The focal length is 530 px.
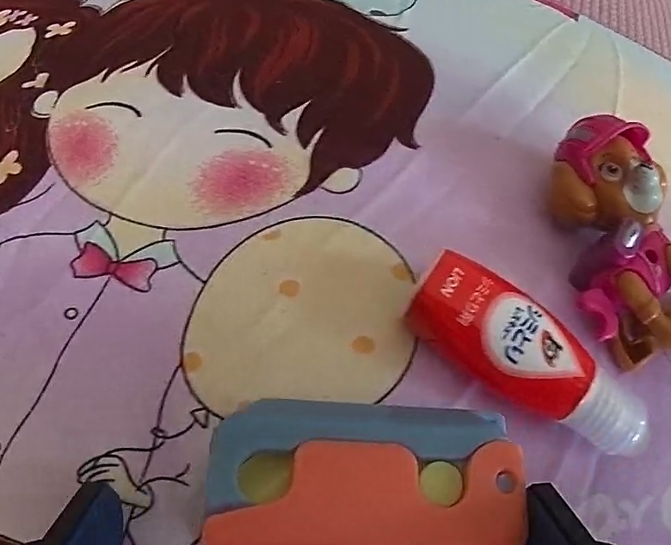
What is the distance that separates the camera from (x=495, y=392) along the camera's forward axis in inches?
5.08

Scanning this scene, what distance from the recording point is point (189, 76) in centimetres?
17.8

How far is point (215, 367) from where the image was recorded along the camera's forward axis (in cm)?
13.0

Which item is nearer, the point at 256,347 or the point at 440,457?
the point at 440,457

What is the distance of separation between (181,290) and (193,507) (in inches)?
2.30

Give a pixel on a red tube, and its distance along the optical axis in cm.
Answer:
(514, 338), 12.5 cm

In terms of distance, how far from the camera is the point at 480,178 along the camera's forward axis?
0.561 ft

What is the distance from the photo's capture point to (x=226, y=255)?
0.147 meters

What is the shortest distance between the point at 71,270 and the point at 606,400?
151 millimetres

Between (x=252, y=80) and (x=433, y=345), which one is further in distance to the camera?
(x=252, y=80)

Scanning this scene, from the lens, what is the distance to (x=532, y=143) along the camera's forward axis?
0.186 m

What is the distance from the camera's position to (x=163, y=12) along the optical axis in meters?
0.200

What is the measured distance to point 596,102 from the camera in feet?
0.696

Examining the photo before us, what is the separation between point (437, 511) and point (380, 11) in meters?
0.209

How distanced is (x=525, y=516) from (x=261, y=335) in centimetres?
7.9

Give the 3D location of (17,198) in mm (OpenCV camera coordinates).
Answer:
(-101, -27, 147)

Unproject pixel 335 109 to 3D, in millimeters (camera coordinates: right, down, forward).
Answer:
(0, -57, 178)

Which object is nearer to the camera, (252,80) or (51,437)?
(51,437)
